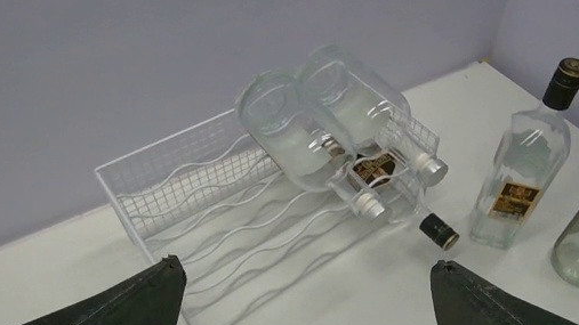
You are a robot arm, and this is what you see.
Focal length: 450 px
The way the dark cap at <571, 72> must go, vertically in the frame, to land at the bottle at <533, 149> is down.
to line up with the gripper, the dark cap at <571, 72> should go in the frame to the left.
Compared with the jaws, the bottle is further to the right in the image.
